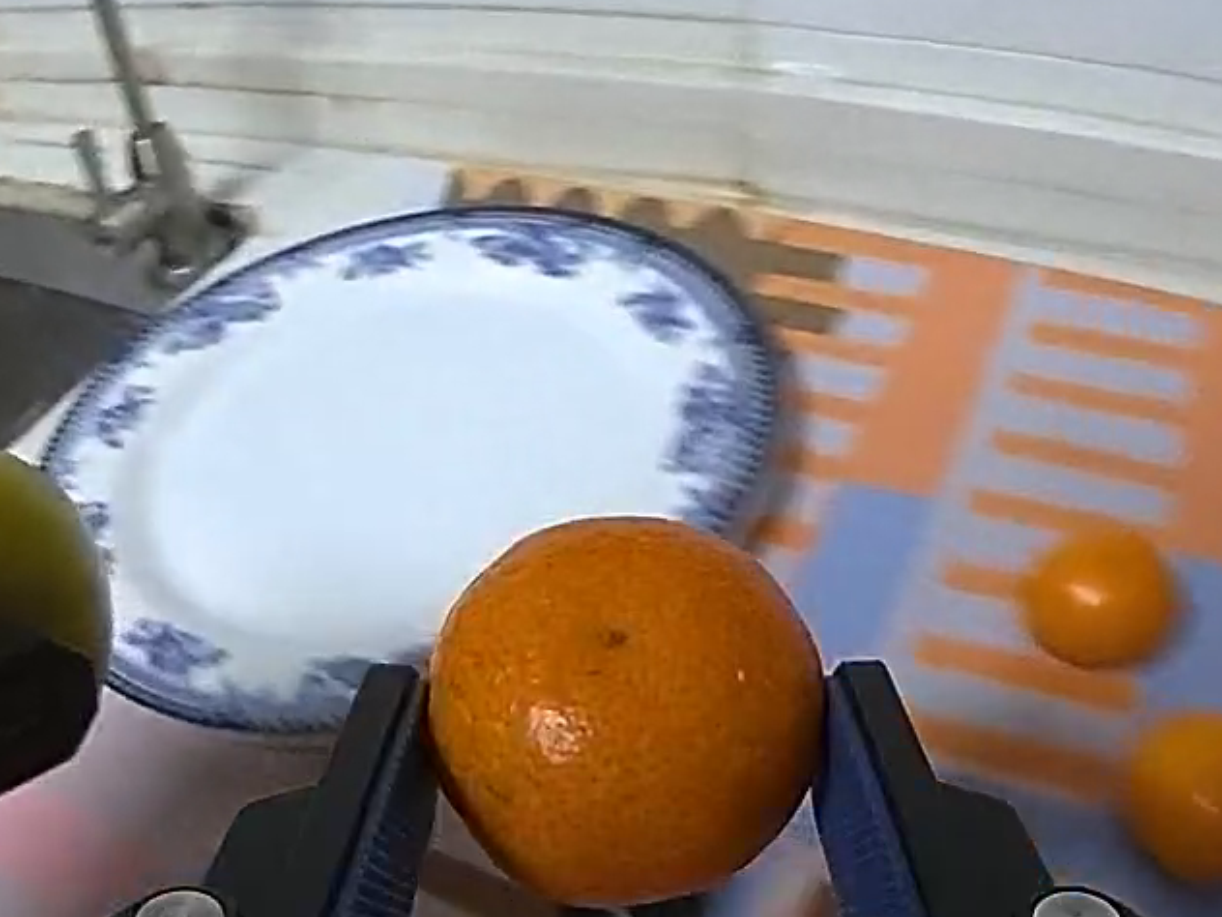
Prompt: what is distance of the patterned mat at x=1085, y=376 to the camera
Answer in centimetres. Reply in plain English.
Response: The patterned mat at x=1085, y=376 lies at roughly 32.5 centimetres from the camera.

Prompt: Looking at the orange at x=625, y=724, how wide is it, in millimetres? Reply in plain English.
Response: The orange at x=625, y=724 is approximately 39 millimetres in width.

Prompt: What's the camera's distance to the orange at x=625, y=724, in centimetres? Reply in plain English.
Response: In camera coordinates, the orange at x=625, y=724 has a depth of 10.5 centimetres.

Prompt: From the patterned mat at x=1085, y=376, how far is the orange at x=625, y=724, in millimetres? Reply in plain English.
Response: Taking depth into account, the patterned mat at x=1085, y=376 and the orange at x=625, y=724 are 259 millimetres apart.

